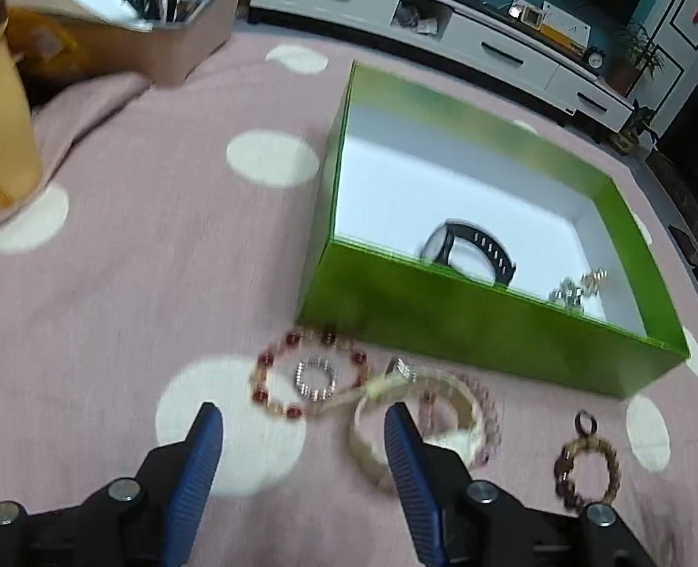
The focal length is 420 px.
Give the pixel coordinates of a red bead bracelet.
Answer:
(309, 374)

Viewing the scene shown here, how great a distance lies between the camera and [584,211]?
1.254 ft

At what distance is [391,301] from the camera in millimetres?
199

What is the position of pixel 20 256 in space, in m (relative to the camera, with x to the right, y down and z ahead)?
(-0.192, -0.019, 0.190)

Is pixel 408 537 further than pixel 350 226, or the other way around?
pixel 350 226

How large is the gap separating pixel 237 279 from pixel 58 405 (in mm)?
121

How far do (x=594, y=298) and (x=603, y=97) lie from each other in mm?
2089

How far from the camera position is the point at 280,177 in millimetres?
295

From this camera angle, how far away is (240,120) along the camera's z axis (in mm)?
325

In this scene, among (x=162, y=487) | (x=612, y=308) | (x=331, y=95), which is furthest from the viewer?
(x=331, y=95)

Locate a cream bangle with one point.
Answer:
(362, 448)

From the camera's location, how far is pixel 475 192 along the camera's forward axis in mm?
363

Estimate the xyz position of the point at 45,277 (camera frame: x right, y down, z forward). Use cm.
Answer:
(-17.0, -0.6, 19.0)

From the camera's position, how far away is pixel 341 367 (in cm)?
21.9

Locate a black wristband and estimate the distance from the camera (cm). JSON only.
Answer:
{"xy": [472, 252], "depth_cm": 30.7}

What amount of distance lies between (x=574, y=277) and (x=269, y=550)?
33.0cm

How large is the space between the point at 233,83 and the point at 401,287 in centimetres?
29.3

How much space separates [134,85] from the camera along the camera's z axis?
0.972ft

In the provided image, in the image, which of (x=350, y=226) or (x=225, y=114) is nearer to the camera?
(x=350, y=226)

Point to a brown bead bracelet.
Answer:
(587,473)

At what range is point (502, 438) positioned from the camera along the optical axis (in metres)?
0.224

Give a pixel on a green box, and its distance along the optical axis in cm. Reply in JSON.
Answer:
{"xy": [472, 320], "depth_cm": 20.5}
